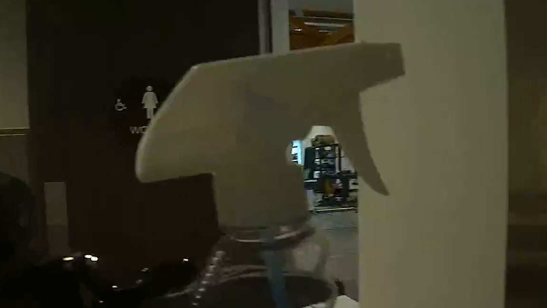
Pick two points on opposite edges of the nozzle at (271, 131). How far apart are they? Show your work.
Physical size ≈ 5.8 cm
Edge pixels: (262, 54), (284, 225)
Apparent size = √((284 - 262)² + (225 - 54)²) = 172 px
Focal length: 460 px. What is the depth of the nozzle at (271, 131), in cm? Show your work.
Depth = focal length · physical size / apparent size = 460 · 5.8 / 172 = 15.5 cm
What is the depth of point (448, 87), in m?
0.386
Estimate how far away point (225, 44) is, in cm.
184.0
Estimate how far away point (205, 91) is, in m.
0.150
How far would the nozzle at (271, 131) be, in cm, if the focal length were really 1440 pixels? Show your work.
Depth = focal length · physical size / apparent size = 1440 · 5.8 / 172 = 48.6 cm
